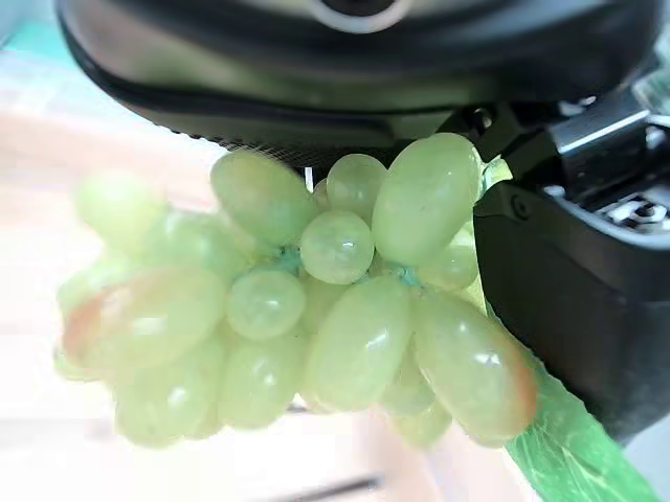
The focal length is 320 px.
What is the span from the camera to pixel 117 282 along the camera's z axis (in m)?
0.076

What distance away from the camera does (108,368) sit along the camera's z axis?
0.072 metres

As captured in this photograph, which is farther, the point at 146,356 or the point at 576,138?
the point at 146,356

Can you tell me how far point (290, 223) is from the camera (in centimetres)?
8.4

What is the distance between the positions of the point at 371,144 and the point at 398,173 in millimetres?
10

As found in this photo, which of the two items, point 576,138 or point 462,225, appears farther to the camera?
point 462,225

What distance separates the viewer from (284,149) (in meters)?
0.077

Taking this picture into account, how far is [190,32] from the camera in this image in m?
0.042

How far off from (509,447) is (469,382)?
0.094ft

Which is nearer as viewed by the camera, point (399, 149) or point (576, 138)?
point (576, 138)

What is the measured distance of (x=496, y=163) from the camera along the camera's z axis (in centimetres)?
6.9

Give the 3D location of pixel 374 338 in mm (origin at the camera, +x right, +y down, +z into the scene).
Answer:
(5, 17, 72)

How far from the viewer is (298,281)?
3.35 inches

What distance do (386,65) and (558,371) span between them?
0.204 feet

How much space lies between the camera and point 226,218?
8.6 centimetres

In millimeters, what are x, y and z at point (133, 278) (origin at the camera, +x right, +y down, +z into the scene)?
(-53, 4, 76)

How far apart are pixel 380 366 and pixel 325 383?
1.4 cm
